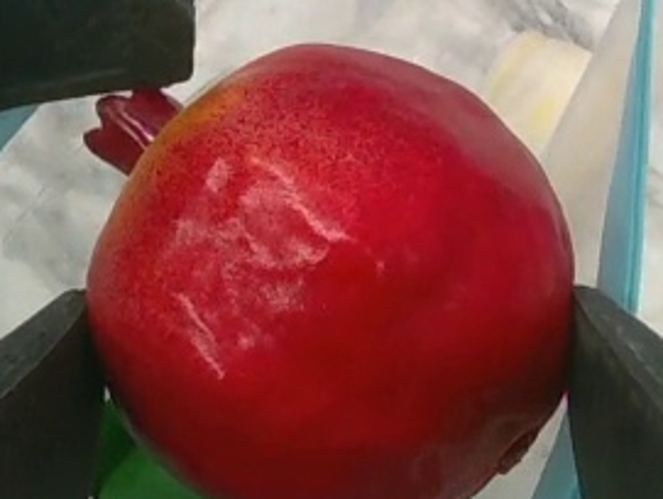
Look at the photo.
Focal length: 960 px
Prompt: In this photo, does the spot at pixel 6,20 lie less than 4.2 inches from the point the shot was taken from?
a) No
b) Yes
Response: a

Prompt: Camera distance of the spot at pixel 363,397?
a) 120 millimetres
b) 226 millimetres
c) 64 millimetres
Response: a

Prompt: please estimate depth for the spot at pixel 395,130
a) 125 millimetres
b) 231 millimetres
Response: a

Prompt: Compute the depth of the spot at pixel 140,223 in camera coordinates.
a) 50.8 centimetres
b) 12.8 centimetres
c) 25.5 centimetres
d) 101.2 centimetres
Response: b

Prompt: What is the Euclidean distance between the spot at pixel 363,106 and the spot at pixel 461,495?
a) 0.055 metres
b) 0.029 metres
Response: a

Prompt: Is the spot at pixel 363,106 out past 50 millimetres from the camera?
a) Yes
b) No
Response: a

